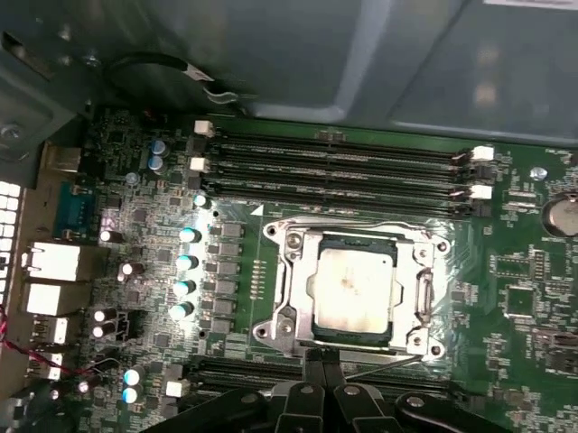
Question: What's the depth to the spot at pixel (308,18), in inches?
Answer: Roughly 4.8 inches

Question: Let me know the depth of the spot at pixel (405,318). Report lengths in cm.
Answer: Roughly 18.6 centimetres

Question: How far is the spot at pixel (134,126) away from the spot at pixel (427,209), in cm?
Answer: Roughly 17.3 centimetres

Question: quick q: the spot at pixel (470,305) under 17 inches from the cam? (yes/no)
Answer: Yes

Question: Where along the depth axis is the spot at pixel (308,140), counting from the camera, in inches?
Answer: Roughly 7.9 inches

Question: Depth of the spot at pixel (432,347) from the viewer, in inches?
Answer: Roughly 7.6 inches

